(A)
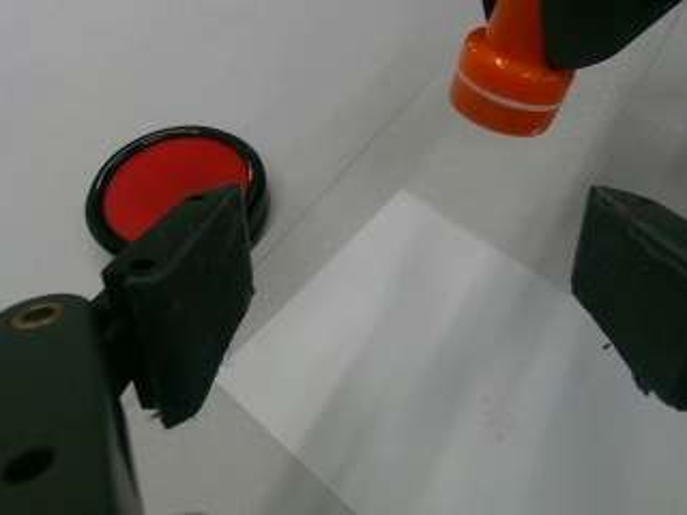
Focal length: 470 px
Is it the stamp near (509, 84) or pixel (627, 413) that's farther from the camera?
pixel (627, 413)
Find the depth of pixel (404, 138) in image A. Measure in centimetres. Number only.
21.6
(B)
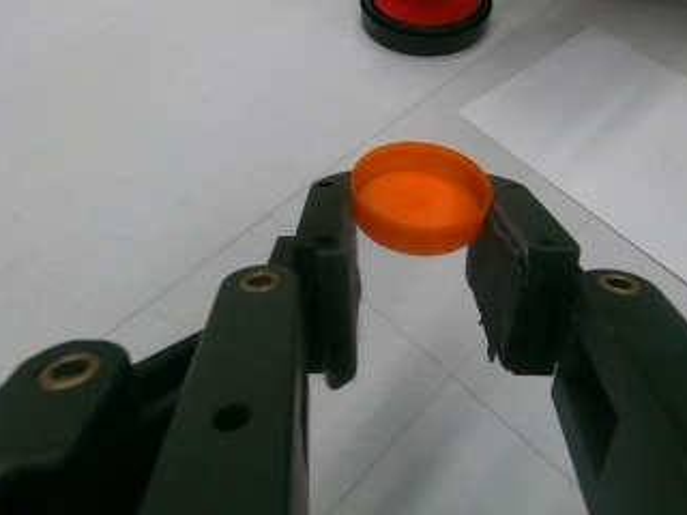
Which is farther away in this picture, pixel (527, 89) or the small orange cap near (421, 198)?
pixel (527, 89)
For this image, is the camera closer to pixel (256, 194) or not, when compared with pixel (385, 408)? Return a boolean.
False
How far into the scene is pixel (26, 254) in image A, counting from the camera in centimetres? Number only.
19.1
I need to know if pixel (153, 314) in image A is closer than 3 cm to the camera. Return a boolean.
False
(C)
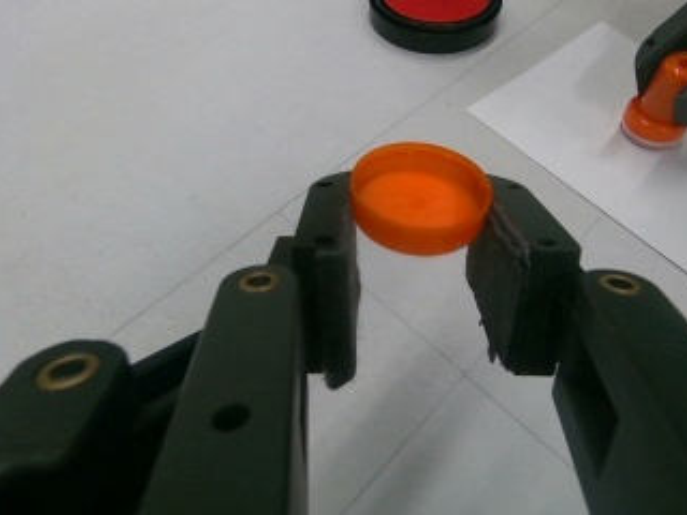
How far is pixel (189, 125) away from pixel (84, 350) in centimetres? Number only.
16.4
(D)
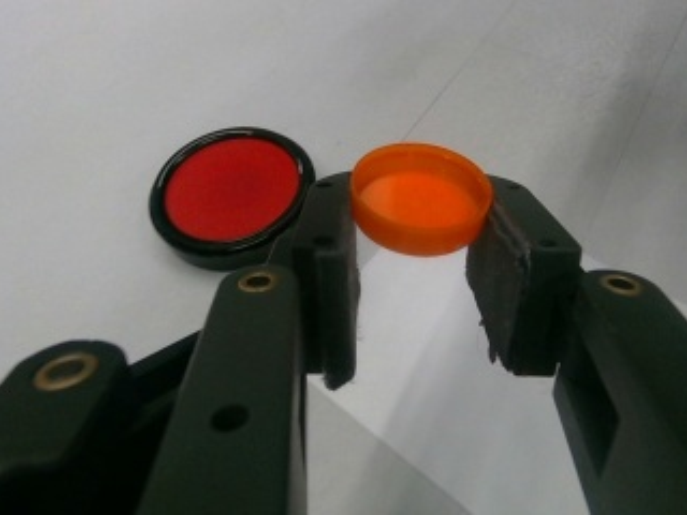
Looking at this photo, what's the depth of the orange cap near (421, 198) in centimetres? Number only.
8.5
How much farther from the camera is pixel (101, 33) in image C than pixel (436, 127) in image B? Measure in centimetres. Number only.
4.4
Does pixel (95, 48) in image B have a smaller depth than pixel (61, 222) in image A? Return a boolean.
False
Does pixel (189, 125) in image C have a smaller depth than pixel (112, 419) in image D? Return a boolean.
False
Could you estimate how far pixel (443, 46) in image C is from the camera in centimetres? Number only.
22.6
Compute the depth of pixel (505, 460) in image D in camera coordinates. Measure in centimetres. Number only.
14.4
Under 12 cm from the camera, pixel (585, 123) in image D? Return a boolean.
False
